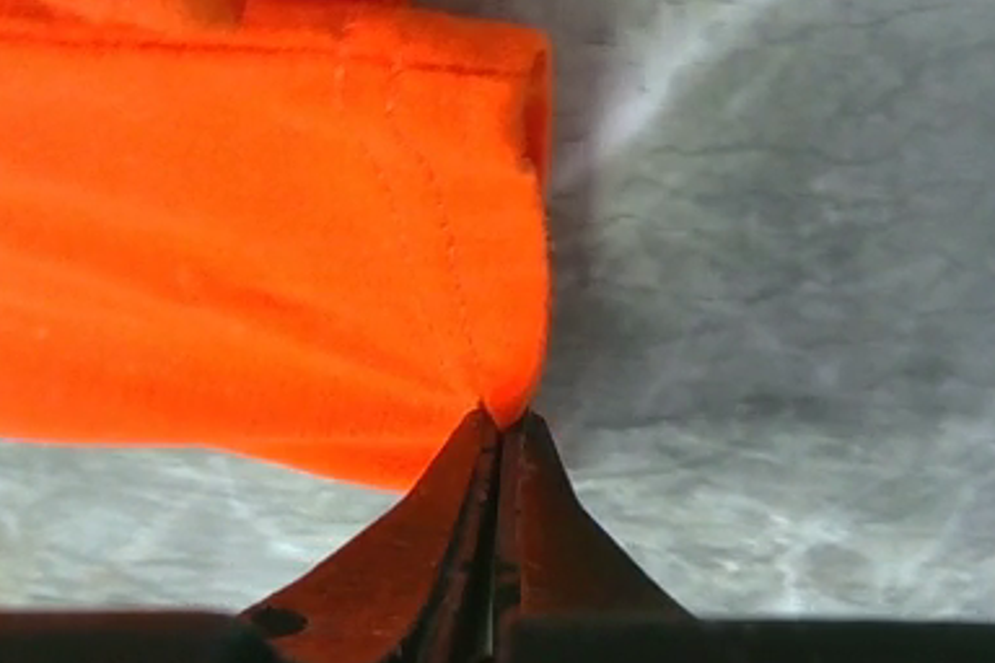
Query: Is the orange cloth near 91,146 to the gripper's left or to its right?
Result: left
